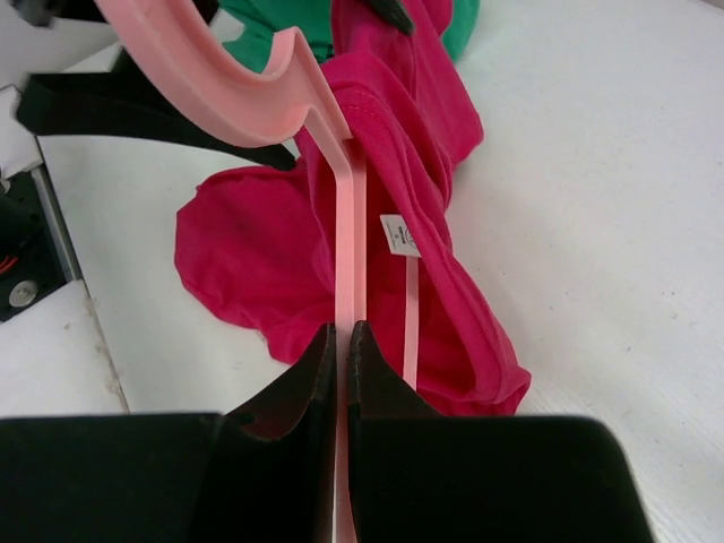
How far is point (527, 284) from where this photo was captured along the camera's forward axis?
1.177ft

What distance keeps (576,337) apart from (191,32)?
0.331 m

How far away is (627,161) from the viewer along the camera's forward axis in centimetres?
39.7

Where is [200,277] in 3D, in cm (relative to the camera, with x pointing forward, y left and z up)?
(38.9, 14.3, -0.3)

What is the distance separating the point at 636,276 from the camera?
0.346 meters

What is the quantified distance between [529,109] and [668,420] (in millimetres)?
305

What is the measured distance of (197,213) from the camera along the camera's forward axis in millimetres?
399

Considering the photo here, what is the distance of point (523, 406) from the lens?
316 millimetres

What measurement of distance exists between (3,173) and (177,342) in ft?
1.199

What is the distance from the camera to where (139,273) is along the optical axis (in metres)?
0.433

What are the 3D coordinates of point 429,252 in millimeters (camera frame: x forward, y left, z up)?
(190, -27, 9)

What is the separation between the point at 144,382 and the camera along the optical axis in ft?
1.237

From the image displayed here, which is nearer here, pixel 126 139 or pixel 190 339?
pixel 190 339

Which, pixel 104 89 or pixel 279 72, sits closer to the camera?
pixel 279 72

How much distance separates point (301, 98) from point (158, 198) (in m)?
0.417

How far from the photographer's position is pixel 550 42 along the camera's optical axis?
0.484 metres

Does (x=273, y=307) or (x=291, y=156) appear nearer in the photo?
(x=291, y=156)

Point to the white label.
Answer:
(399,234)
